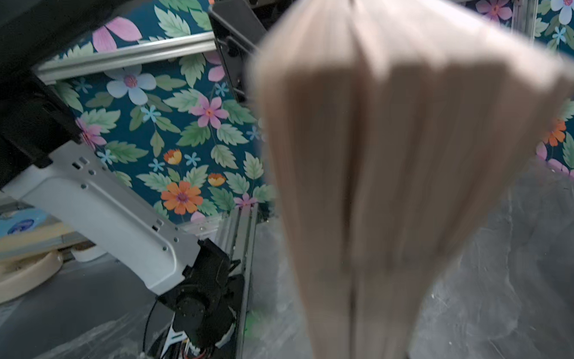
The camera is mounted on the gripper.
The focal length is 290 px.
- What distance is the surface at (152,197) from the camera at?
Options: 79.9 cm | 41.4 cm
- 79.9 cm
- depth of the surface at (178,265)
Options: 18.9 cm | 27.8 cm | 40.9 cm
- 40.9 cm
- Would the surface at (63,85) be more than 29 cm from the camera in this shot?
Options: Yes | No
- Yes
- Estimate the distance between the camera and the surface at (31,34).
Options: 43.7 cm | 27.5 cm
- 27.5 cm
- i need the depth for the surface at (252,179)
Options: 35.9 cm | 77.8 cm | 168.7 cm
- 77.8 cm
- please estimate depth for the surface at (231,319)
Options: 31.9 cm | 52.9 cm
- 52.9 cm
- Say the depth of the surface at (79,323).
Options: 66.2 cm | 114.5 cm
- 66.2 cm
- Using depth, how far is the surface at (31,34) from the surface at (152,197)?
Options: 55.5 cm | 32.7 cm | 94.3 cm | 160.2 cm
- 55.5 cm
